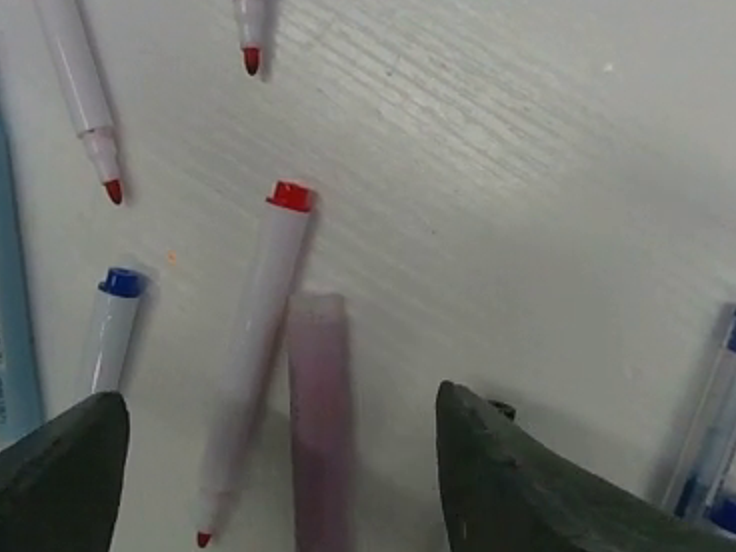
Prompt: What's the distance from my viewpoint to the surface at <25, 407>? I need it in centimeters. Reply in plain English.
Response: Roughly 18.8 centimeters.

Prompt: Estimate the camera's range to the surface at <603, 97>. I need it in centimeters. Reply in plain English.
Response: It's roughly 15.7 centimeters from the lens.

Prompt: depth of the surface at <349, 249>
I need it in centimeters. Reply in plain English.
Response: Estimated at 17.1 centimeters.

